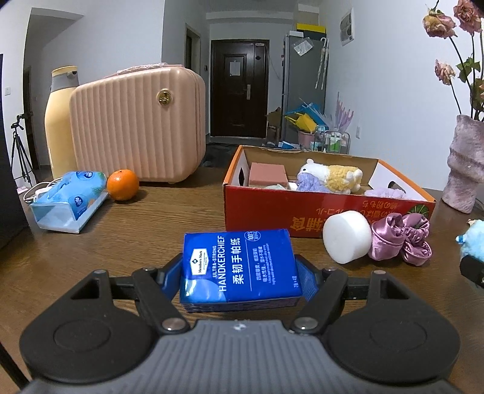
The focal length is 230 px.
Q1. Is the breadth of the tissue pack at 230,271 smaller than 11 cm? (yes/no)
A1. Yes.

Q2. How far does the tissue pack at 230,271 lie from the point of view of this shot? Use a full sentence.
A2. Measured from the camera, the tissue pack at 230,271 is 129 mm away.

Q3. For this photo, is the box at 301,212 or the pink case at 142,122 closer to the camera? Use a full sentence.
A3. Between the box at 301,212 and the pink case at 142,122, the lens is nearest to the box.

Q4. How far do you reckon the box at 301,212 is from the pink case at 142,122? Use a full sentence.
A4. From the box at 301,212 to the pink case at 142,122 it is 328 mm.

